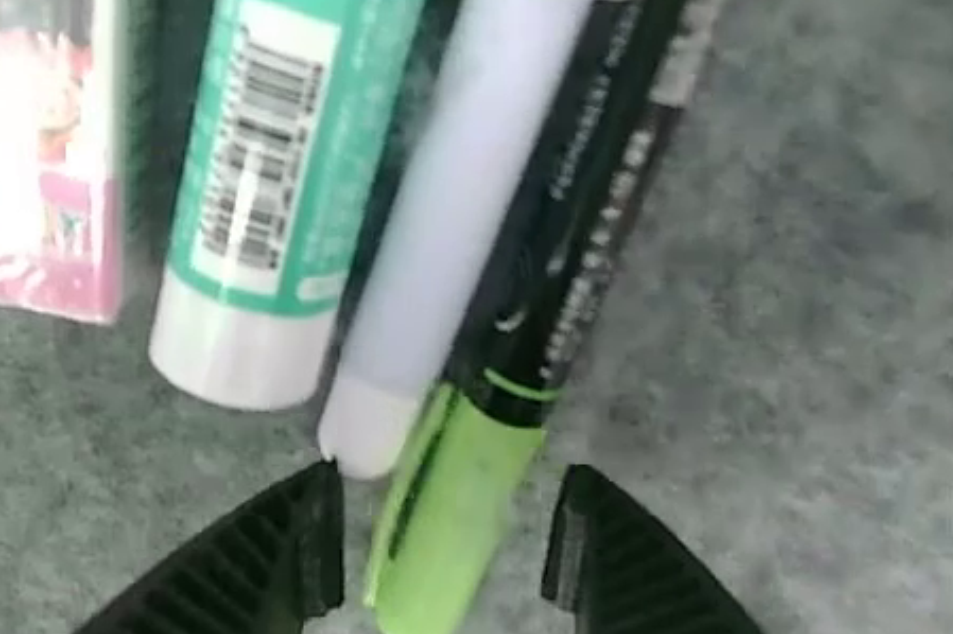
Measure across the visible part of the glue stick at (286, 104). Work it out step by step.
Real size ≈ 2.0 cm
Opposite edges: (200, 80), (386, 133)
Apparent size = √((386 − 200)² + (133 − 80)²) = 193 px
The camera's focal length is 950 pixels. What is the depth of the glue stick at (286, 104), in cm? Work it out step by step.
Distance from the camera = focal length × real size / apparent size = 950 × 2.0 / 193 = 9.8 cm
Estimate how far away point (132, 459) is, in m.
0.136
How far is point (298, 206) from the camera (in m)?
0.103
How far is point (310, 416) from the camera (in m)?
0.132
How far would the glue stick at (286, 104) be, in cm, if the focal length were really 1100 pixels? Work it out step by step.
Distance from the camera = focal length × real size / apparent size = 1100 × 2.0 / 193 = 11.4 cm
